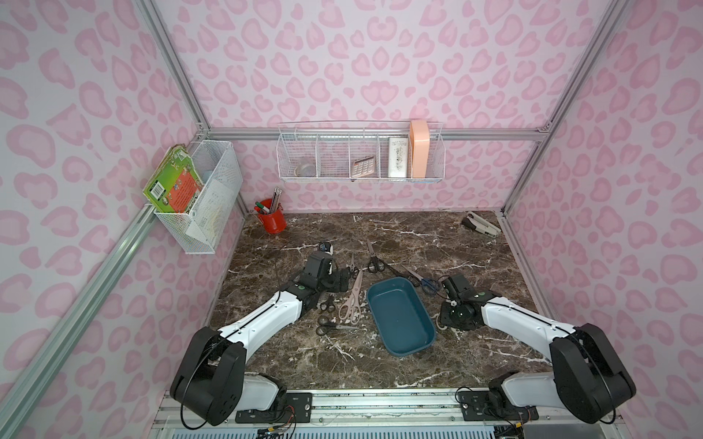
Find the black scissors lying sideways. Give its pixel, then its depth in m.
(322, 329), 0.891 m
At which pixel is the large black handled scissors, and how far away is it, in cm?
(375, 265), 104.7 cm
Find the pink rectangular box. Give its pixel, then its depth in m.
(420, 139), 0.824 m
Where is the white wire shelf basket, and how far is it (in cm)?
(379, 151), 90.4 cm
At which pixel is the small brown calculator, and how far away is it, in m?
(365, 165), 0.963 m
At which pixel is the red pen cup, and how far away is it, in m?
(274, 221), 1.134 m
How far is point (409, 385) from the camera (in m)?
0.789
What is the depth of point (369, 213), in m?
1.234
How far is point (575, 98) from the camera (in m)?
0.862
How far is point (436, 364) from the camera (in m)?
0.824
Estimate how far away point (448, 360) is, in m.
0.831
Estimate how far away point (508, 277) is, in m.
1.018
